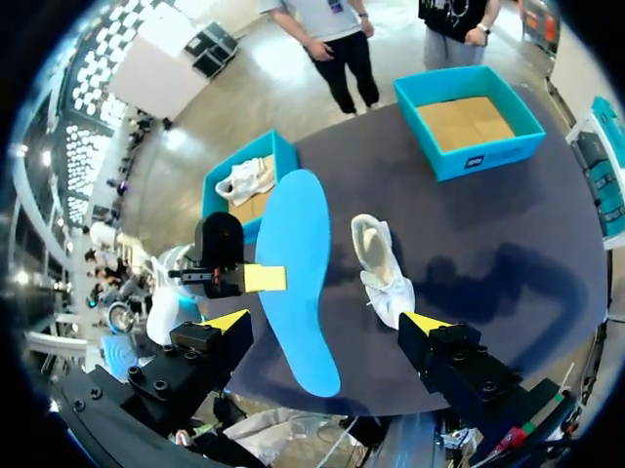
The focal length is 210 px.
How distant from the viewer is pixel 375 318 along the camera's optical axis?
1.663 feet

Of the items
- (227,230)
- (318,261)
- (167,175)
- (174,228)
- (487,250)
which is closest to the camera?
(318,261)

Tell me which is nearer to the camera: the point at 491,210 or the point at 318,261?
the point at 318,261

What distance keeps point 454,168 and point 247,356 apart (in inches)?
36.18

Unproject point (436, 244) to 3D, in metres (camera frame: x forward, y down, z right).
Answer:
(0.474, 0.011, 0.280)

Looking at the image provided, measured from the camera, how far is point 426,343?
0.253 ft

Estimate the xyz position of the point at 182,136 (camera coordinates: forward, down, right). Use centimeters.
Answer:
(324.7, -227.2, -315.2)

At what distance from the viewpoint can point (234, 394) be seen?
670 millimetres

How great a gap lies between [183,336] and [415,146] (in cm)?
65.2

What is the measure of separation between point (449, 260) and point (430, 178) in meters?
0.229

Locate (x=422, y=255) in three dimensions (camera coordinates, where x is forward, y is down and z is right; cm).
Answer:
(48.5, 4.1, 24.5)

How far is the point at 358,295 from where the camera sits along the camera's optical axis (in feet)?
1.758

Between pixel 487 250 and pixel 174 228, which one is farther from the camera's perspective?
pixel 174 228

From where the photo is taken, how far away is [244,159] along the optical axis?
66.2 centimetres

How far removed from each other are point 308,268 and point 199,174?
3.057 meters

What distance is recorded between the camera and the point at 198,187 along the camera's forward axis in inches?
93.73

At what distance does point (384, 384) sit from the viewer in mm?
458

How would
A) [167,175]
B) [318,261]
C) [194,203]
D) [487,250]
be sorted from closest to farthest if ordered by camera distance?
[318,261]
[487,250]
[194,203]
[167,175]

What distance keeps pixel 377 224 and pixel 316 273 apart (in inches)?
12.55

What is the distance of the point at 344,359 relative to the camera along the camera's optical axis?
0.519 metres

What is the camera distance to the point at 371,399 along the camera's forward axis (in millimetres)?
460

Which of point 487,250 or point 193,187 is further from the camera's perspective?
point 193,187

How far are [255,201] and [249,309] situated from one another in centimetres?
40.5
